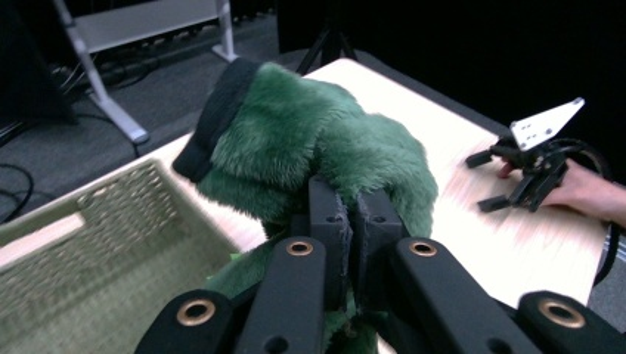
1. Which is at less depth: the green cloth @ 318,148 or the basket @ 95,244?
I'd say the green cloth.
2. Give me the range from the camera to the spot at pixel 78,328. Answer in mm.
It's roughly 330mm from the lens.
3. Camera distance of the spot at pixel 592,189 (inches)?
The depth is 17.6in.
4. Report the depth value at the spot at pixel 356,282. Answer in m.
About 0.085m from the camera.
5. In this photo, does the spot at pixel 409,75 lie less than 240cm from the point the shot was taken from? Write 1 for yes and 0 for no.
1
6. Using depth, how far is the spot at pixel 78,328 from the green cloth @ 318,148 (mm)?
I get 371mm.
